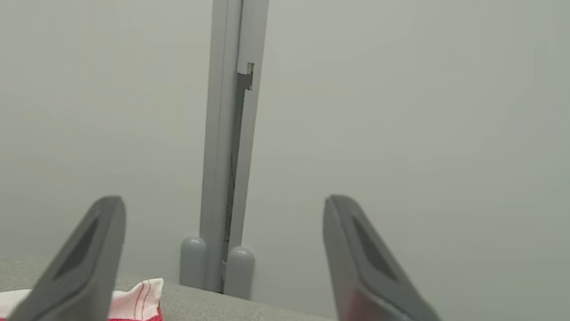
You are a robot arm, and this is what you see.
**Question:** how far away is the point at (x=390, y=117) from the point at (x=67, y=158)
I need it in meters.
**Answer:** 0.452 meters.

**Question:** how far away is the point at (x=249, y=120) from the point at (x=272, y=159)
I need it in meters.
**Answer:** 0.060 meters.

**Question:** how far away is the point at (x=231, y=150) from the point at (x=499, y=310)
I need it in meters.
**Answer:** 0.401 meters.

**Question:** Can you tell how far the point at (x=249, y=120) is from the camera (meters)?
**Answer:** 0.640 meters.

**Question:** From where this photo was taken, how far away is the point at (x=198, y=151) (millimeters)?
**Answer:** 663 millimeters.

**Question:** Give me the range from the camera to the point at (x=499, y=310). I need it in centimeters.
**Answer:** 66.6 centimeters.

